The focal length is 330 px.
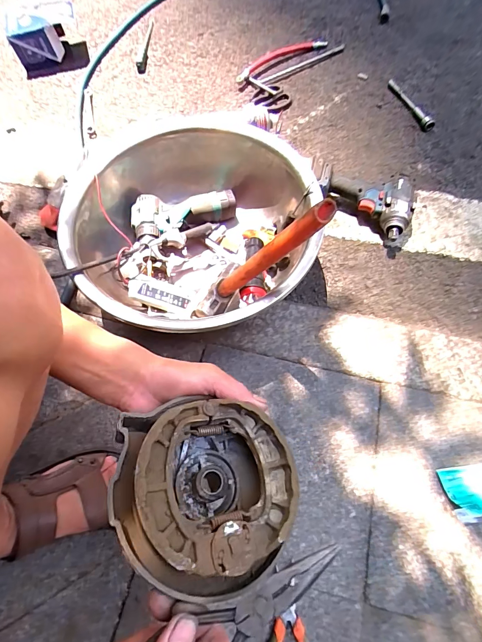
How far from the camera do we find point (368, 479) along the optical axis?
0.488 m

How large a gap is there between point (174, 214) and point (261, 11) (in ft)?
2.876

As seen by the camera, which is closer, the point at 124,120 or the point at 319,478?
the point at 319,478

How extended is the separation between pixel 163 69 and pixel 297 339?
88.6 cm

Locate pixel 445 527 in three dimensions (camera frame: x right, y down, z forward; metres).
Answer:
(0.282, 0.285, 0.458)

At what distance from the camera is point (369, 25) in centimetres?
98.1

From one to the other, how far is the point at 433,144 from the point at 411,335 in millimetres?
482

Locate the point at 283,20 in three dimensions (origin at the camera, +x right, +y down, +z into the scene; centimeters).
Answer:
(12.9, -91.6, 101.0)

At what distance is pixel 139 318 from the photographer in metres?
0.461

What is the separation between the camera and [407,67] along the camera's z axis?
89.0 cm

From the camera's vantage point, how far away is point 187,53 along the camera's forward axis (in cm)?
97.3

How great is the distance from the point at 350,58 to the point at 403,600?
118.7 centimetres

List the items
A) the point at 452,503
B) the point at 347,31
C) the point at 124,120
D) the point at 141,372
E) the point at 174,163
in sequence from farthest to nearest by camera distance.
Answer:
the point at 347,31 → the point at 124,120 → the point at 174,163 → the point at 452,503 → the point at 141,372

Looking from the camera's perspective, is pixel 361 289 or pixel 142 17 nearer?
pixel 361 289

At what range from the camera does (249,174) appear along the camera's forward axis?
0.674 m

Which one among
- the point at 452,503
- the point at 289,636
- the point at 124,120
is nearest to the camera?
the point at 289,636

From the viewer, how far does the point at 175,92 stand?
2.929 ft

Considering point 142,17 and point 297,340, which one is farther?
point 142,17

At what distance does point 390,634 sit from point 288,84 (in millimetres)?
1116

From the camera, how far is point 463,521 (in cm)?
46.0

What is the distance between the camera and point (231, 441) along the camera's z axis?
31.9cm

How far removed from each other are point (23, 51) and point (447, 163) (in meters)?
1.164

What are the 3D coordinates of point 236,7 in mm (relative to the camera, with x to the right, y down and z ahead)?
(-14, -999, 1058)
